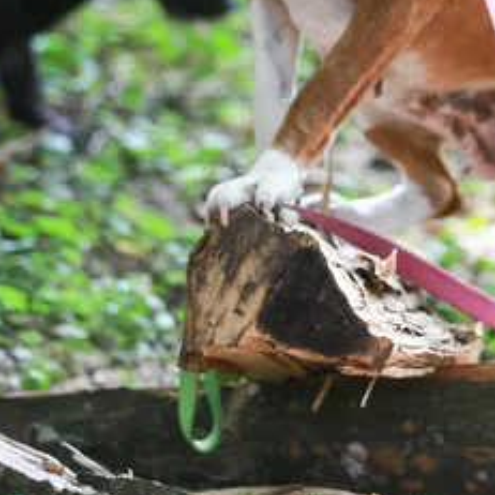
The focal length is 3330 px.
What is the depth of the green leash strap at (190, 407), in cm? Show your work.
Edge pixels: (200, 373), (200, 454)
True span ≈ 15.4 cm
Span in the image = 454 - 373 = 81 px
Depth = focal length · true span / span in the image = 3330 · 15.4 / 81 = 633.1 cm
